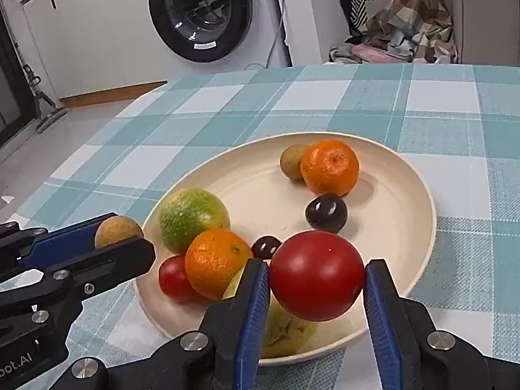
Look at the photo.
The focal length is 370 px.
Set the gripper width for the tomato seen at (315, 276): how wide is it? Maybe 3.0 centimetres.
